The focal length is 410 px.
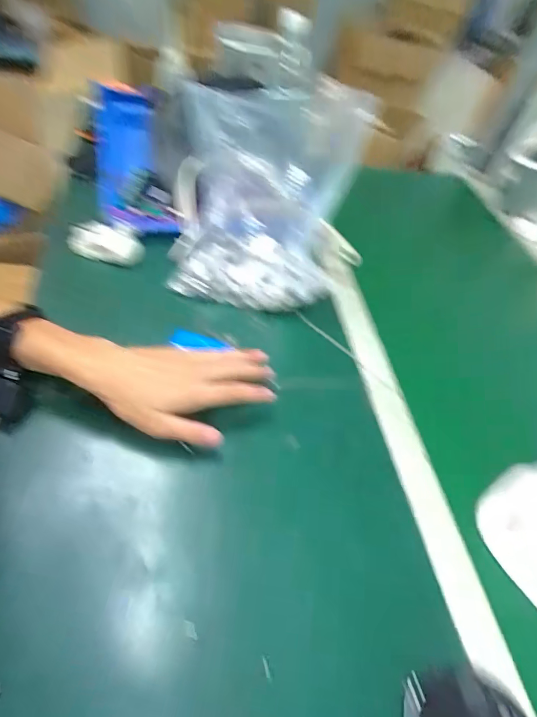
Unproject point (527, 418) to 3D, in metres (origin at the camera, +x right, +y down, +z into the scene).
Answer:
(0.559, 0.130, 0.886)

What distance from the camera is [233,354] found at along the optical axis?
17.81 inches

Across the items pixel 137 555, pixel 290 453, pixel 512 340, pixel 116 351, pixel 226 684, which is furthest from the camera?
pixel 512 340

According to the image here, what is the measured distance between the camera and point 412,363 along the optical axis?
37.90 inches

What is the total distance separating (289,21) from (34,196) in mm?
1023

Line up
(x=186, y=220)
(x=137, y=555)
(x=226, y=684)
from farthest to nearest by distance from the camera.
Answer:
1. (x=186, y=220)
2. (x=137, y=555)
3. (x=226, y=684)

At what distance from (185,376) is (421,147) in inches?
77.37

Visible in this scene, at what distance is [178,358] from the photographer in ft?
1.374

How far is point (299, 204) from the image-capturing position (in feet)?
1.794

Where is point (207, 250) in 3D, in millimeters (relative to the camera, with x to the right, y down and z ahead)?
(-84, -150, 570)

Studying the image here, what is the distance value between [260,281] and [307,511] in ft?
0.970

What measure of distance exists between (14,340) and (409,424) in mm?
421

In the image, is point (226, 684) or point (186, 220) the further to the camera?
point (186, 220)

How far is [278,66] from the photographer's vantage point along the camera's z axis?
2.528 feet

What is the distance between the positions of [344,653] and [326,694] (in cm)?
3.0

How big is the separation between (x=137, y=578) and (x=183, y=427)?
12.9 centimetres

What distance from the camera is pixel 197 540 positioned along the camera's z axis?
0.366 metres

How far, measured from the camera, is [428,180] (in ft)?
2.913

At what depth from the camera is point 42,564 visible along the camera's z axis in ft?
1.092

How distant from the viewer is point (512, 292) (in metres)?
0.780

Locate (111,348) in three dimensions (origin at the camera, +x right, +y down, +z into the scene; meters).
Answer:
(-0.148, -0.009, 0.386)

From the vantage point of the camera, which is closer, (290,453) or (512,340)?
(290,453)

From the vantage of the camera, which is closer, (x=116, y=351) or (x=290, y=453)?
(x=116, y=351)
